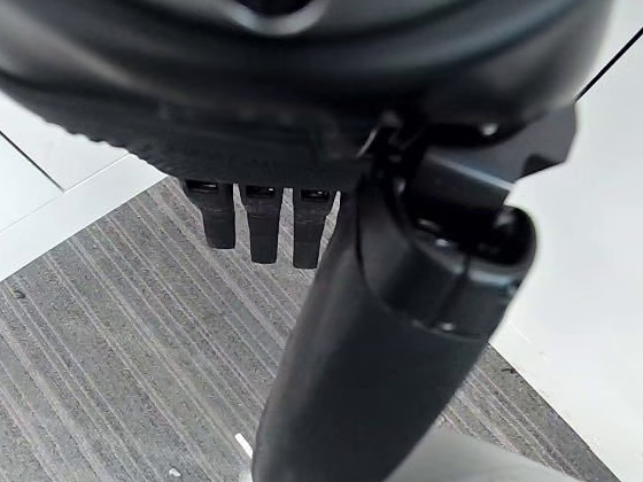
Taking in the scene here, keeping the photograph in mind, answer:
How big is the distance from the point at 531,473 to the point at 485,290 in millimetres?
76

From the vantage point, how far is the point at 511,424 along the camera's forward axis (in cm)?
52.1

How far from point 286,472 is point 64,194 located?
0.633 metres

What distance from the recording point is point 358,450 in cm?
8.8

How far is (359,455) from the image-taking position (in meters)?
0.089

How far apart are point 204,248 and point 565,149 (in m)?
0.672

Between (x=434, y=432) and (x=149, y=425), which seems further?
(x=149, y=425)

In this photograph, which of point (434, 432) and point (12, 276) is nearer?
point (434, 432)

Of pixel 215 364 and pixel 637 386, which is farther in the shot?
pixel 215 364

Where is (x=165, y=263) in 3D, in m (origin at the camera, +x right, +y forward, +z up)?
(-0.298, 0.664, -0.044)

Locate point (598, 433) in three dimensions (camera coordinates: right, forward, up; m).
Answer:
(0.445, 0.538, -0.309)

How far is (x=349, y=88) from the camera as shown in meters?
0.053

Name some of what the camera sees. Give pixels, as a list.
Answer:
- striped floor [77,366]

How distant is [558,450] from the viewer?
51.1 cm

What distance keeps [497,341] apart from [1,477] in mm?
840

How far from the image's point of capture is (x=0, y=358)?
57.8 centimetres

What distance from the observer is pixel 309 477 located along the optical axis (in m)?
0.097

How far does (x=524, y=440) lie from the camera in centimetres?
51.2
